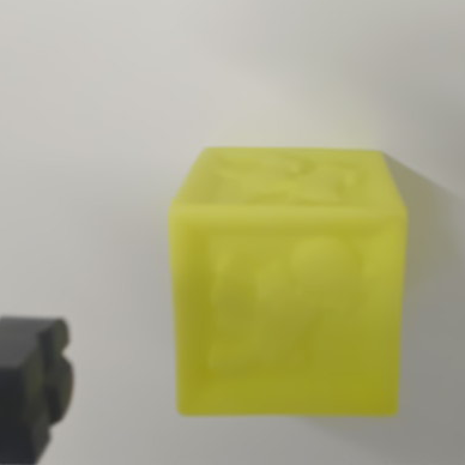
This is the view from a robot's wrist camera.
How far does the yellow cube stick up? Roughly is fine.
5 cm
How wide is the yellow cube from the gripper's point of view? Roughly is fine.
5 cm
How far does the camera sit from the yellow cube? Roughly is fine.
14 cm
